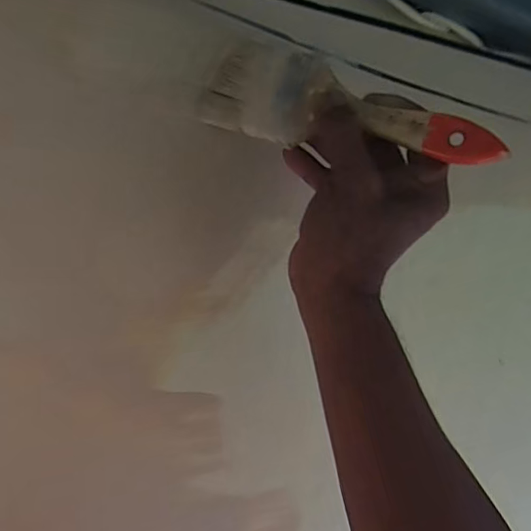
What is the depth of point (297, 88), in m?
0.318
